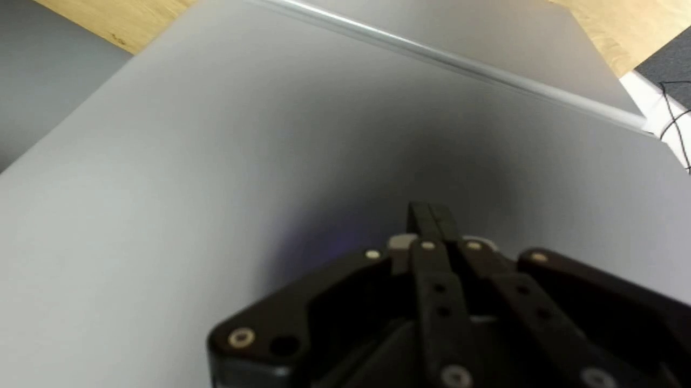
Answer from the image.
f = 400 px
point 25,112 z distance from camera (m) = 0.881
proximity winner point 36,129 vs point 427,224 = point 427,224
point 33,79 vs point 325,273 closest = point 325,273
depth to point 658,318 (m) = 0.094
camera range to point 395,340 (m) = 0.086
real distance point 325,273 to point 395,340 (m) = 0.031
